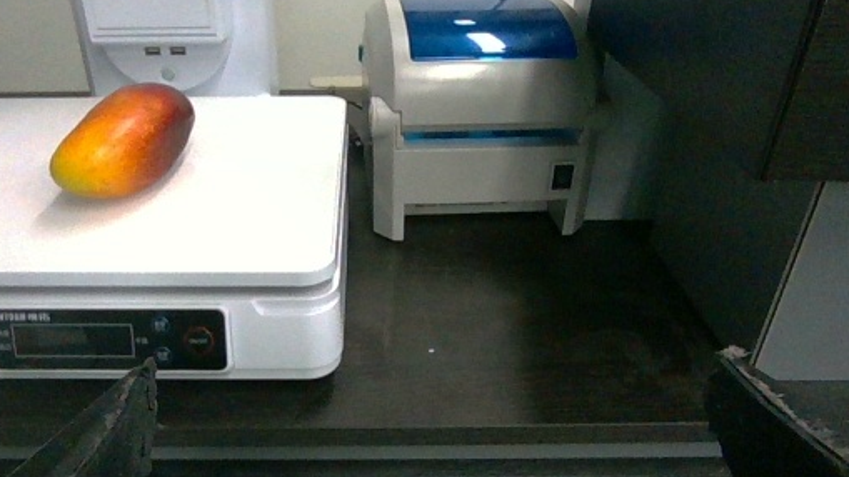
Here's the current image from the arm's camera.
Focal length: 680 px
9.7 cm of clearance, enough for the mango? (yes/no) Yes.
Who's closer to the camera, the dark panel or the mango? The dark panel.
